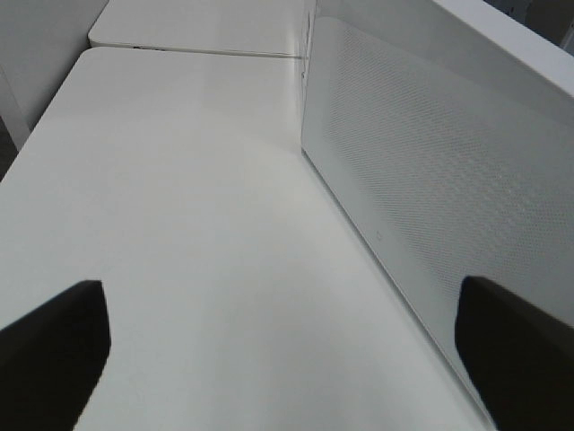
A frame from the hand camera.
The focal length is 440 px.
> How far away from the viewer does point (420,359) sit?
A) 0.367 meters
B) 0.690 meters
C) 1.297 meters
A)
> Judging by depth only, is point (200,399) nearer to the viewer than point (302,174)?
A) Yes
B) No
A)
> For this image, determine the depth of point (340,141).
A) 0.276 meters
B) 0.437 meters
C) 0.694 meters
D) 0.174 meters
B)
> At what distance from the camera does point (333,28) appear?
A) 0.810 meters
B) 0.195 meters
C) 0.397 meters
C)
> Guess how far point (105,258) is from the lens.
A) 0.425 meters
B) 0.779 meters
A)
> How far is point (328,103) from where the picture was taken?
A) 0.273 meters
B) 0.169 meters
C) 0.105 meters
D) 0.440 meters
D)
